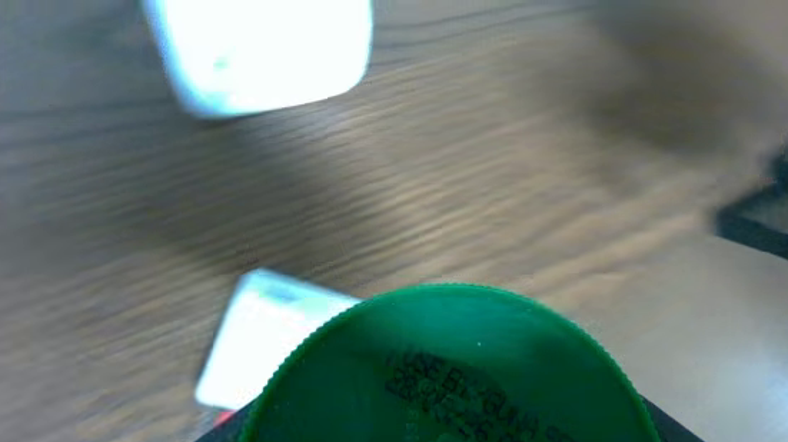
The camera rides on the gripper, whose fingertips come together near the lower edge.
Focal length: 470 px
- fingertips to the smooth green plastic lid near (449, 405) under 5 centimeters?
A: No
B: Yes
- B
